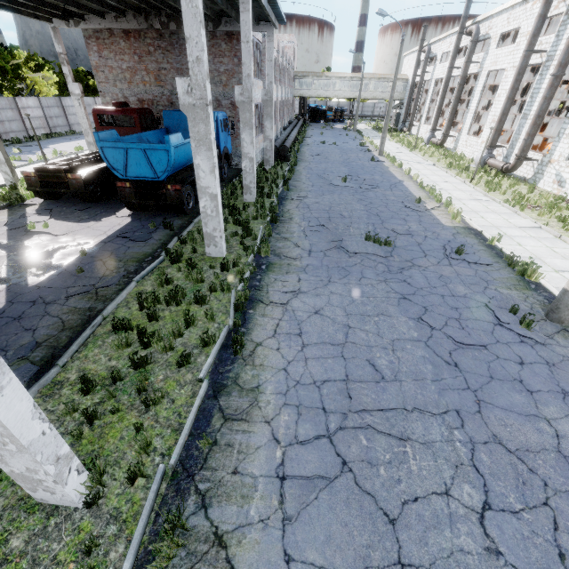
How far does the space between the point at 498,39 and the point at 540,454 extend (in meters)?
34.0

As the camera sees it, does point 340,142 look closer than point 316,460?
No

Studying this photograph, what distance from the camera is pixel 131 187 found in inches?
463

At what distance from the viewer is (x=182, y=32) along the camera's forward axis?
56.2 feet

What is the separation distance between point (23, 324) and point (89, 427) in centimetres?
376

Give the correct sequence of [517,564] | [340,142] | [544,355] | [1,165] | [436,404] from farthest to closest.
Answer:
[340,142] → [1,165] → [544,355] → [436,404] → [517,564]

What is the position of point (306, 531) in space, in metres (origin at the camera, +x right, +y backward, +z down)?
(0.28, -3.60, 3.12)

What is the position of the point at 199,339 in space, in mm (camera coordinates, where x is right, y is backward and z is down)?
(-1758, -5891, 1132)

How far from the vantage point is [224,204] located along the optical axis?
13406 millimetres

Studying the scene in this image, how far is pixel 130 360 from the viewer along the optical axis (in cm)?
580

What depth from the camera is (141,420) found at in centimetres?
475

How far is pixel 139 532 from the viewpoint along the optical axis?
343 centimetres

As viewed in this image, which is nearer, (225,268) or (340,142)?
(225,268)

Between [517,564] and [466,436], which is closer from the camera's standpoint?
[517,564]

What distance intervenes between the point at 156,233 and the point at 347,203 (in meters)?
9.32

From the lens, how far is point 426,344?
253 inches

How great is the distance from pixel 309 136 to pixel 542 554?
138 ft

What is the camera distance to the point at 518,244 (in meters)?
11.0

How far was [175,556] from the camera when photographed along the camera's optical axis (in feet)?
11.0

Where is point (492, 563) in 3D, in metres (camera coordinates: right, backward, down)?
(2.48, -3.40, 3.33)

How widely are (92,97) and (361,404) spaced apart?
49571 millimetres

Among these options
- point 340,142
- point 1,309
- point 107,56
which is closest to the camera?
point 1,309

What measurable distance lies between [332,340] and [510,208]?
14212 mm
